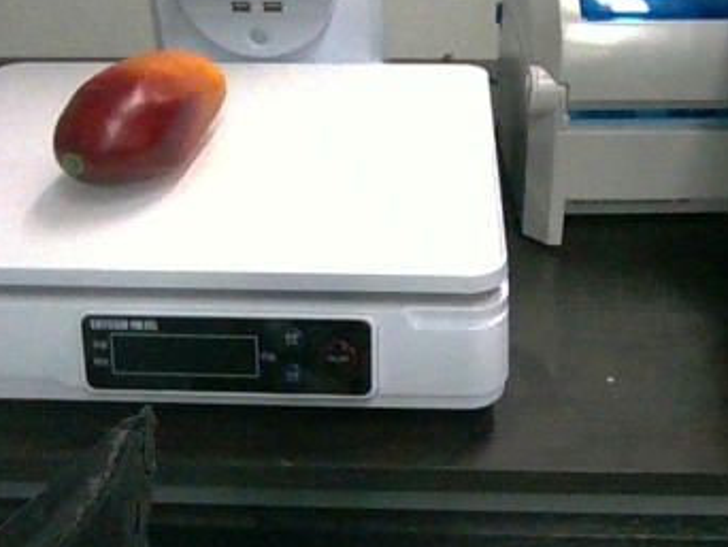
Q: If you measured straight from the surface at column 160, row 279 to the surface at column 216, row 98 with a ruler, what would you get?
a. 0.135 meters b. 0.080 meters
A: a
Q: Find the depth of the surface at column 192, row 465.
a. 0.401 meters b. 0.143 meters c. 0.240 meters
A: a
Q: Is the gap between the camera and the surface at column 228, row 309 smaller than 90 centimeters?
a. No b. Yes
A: b
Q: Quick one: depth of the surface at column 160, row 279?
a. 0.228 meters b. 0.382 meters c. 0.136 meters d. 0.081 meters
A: b
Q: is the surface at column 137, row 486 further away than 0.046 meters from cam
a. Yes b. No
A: a
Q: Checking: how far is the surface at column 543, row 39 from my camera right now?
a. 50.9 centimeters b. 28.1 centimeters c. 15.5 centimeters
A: a
